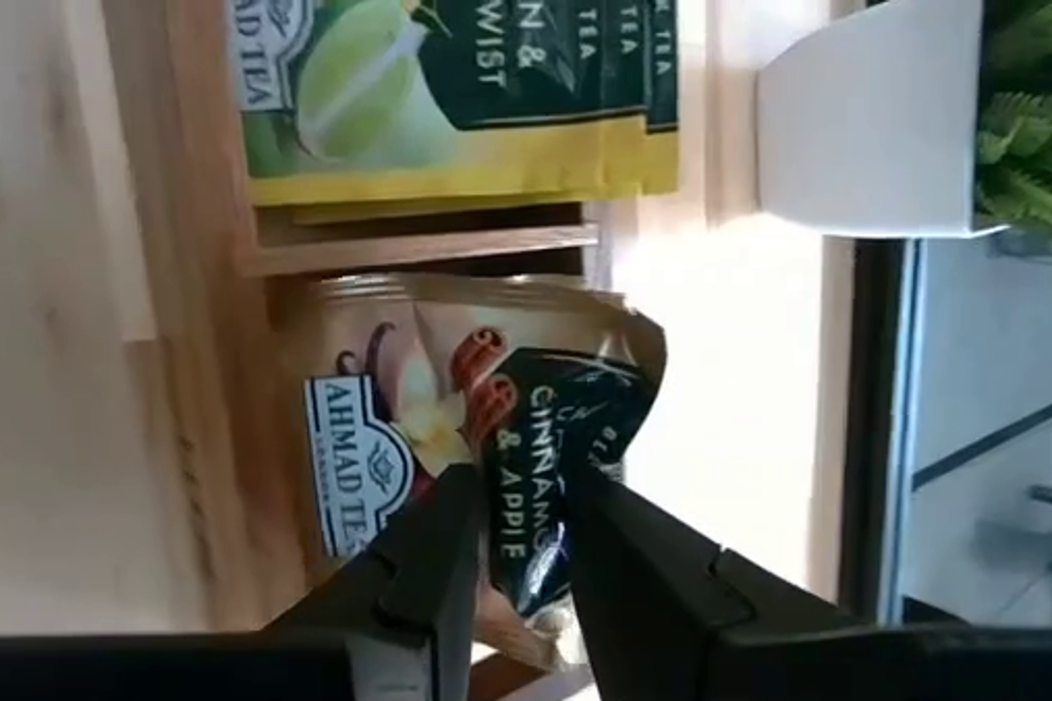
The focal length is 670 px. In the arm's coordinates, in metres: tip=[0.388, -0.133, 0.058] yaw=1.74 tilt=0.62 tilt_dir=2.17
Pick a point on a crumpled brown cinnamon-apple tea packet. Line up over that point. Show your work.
Crumpled brown cinnamon-apple tea packet: pixel (548, 449)
Spot straight below the gripper: (367, 423)
Error right in the picture ~ -0.004 m
Error up in the picture ~ 0.008 m (as if seen from straight overhead; perspective puts the point's pixel below the landing spot)
Picture right, in the arm's axes = (cos(yaw), sin(yaw)) = (cos(1.74), sin(1.74)) = (-0.168, 0.986)
Picture up, in the arm's axes = (-sin(yaw), cos(yaw)) = (-0.986, -0.168)
Move = error right * picture right + error up * picture up = -0.004 * (-0.168, 0.986) + 0.008 * (-0.986, -0.168) = (-0.007, -0.005) m
New position = tip + move = (0.388, -0.133) + (-0.007, -0.005) = (0.381, -0.138) m
Distance to move = sqrt((-0.007)**2 + (-0.005)**2) = 0.009 m
Lined up to begin with (within 0.02 m)? 0.009 < 0.02, so yes
